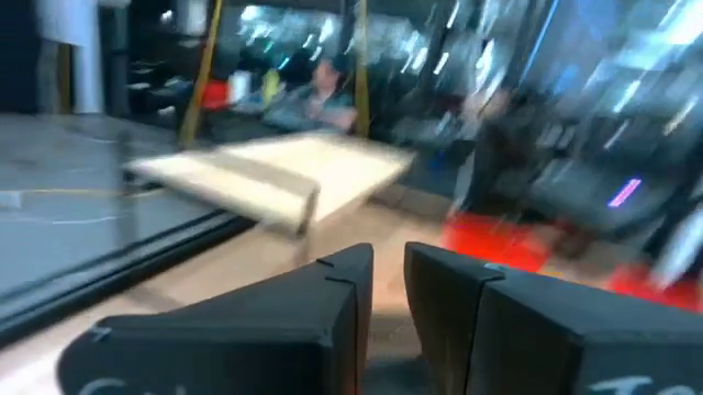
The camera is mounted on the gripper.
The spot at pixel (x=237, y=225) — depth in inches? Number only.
20.9
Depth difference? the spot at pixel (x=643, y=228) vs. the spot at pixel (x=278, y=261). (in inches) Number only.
6.5
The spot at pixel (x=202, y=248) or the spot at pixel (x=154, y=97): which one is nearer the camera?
spot at pixel (x=202, y=248)
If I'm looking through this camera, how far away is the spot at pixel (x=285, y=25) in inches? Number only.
86.3
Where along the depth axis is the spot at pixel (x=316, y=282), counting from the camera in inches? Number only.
2.8
